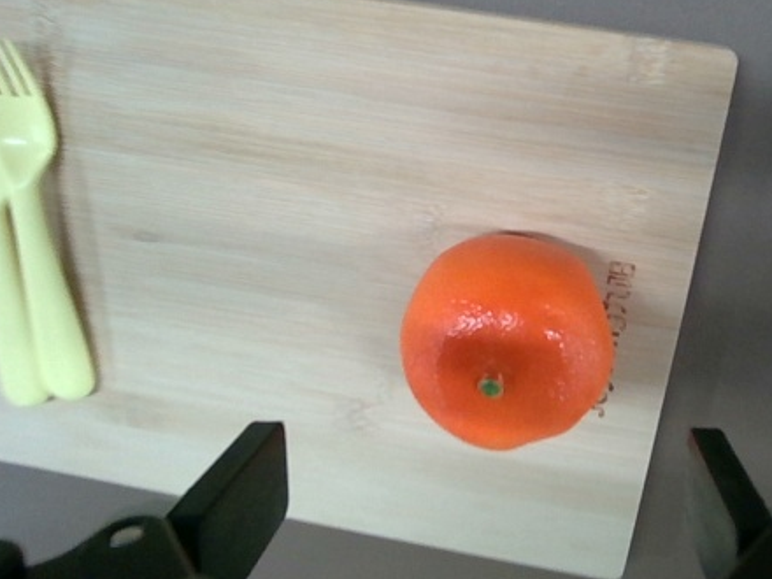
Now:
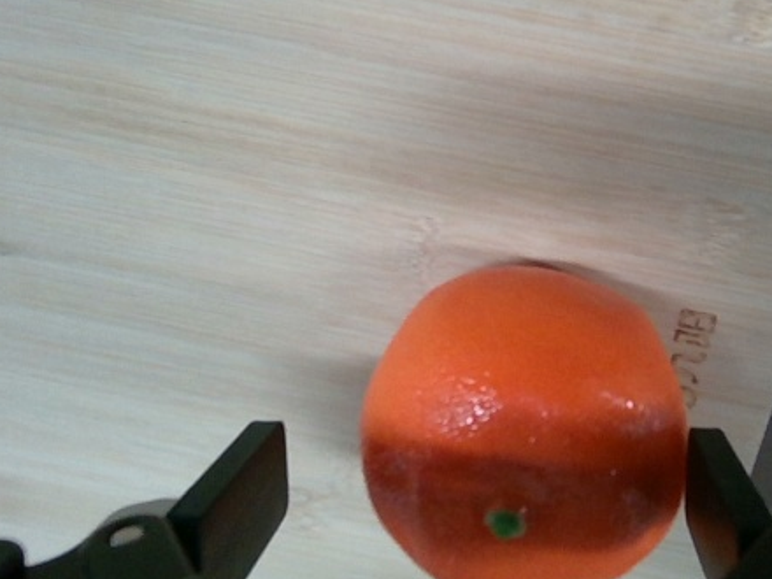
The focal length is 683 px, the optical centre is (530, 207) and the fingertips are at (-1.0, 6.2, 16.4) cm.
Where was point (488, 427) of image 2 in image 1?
[472, 331]
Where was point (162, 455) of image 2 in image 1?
[259, 378]
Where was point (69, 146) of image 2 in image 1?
[195, 166]
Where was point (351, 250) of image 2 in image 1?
[385, 229]
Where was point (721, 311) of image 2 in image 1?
[638, 261]
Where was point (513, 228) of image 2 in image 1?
[493, 210]
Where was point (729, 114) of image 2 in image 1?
[631, 129]
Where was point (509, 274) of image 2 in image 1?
[488, 240]
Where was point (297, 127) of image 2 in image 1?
[347, 148]
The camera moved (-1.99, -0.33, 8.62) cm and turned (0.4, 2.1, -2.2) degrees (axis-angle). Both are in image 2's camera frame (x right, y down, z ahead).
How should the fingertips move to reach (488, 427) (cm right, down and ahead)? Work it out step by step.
In image 1: (472, 331)
Lens distortion: small
With the camera's turn undone = (472, 331) rotated by (-0.4, -2.1, 2.2) degrees = (442, 334)
Shift in y = 334 − 427 = -93 px
Pixels from centre = 334 − 207 = 127 px
Depth = (focal length × move down − pixels from centre × move ahead) / shift = (683 × (-0.33) − 127 × 8.62) / (-93) = (-225.39 − 1094.74) / (-93) = -1320.13 / (-93) = 14.2 cm
Right of the camera = (x − centre x) × depth / focal length = (488 − 530) × 14.2 / 683 = -0.9 cm
Down from the camera = (y − centre y) × depth / focal length = (427 − 207) × 14.2 / 683 = 4.6 cm
Offset = (right, down, depth) − fingertips = (-0.9, 4.6, 14.2) − (-1.0, 6.2, 16.4) = (0.1, -1.6, -2.2) cm
Between the fingers? no
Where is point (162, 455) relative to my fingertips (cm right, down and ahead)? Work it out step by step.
In image 1: (259, 378)
Lens distortion: small
With the camera's turn undone = (259, 378) rotated by (-0.4, -2.1, 2.2) degrees = (222, 375)
Shift in y = 375 − 455 = -80 px
Pixels from centre = 375 − 207 = 168 px
Depth = (focal length × move down − pixels from centre × move ahead) / shift = (683 × (-0.33) − 168 × 8.62) / (-80) = (-225.39 − 1448.16) / (-80) = -1673.55 / (-80) = 20.9 cm
Right of the camera ≈ -11.4 cm
Down from the camera ≈ 7.7 cm
Offset = (right, down, depth) − fingertips = (-11.4, 7.7, 20.9) − (-1.0, 6.2, 16.4) = (-10.4, 1.5, 4.5) cm
Between the fingers? no
